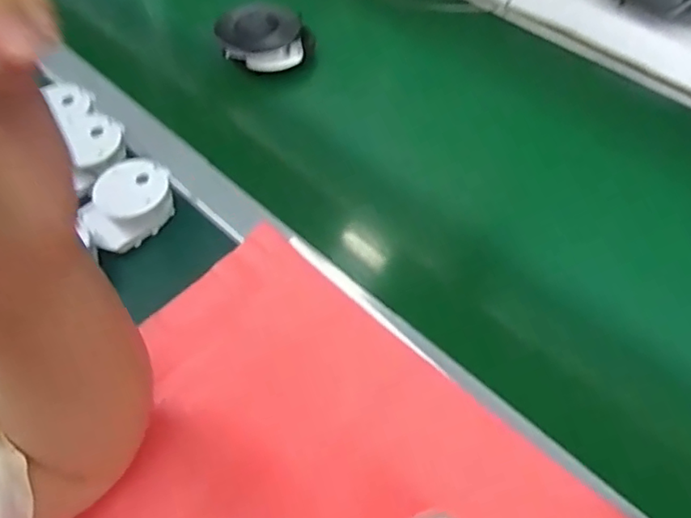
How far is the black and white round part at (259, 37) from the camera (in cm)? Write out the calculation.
Endpoints: (214, 32), (302, 32)
True size ≈ 9.9 cm
Apparent size = 302 - 214 = 88 px
Focal length ≈ 580 px
Distance = focal length × true size / apparent size = 580 × 9.9 / 88 = 65.2 cm
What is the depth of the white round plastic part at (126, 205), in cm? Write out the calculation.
Endpoints: (87, 230), (168, 172)
True size ≈ 8.9 cm
Apparent size = √((168 - 87)² + (230 - 172)²) = 100 px
Distance = focal length × true size / apparent size = 580 × 8.9 / 100 = 51.6 cm
